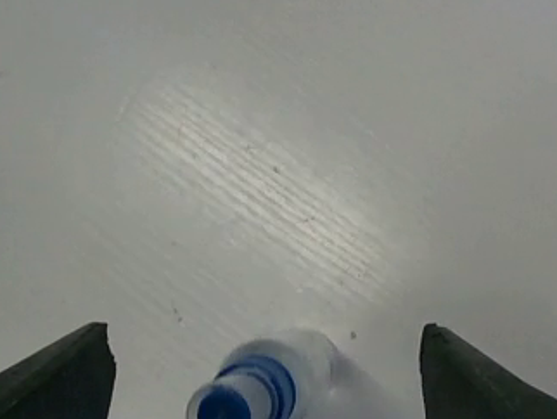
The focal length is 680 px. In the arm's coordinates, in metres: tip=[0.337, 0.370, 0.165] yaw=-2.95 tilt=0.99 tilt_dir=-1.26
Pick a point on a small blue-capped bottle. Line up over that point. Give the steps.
Small blue-capped bottle: at (265, 388)
Where the gripper would land: (337, 337)
Gap right in the picture: about -0.005 m
Gap up in the picture: about -0.012 m
Picture right, in the arm's axes = (cos(yaw), sin(yaw)) = (cos(-2.95), sin(-2.95)) = (-0.982, -0.190)
Picture up, in the arm's axes = (-sin(yaw), cos(yaw)) = (0.190, -0.982)
Move = gap right * picture right + gap up * picture up = -0.005 * (-0.982, -0.190) + (-0.012) * (0.190, -0.982) = (0.003, 0.013) m
Goal = tip + move = (0.337, 0.370) + (0.003, 0.013) = (0.340, 0.383) m
Distance to move = sqrt(0.003^2 + 0.013^2) = 0.013 m
Lined up before the move (within 0.02 m)? 0.013 < 0.02, so yes
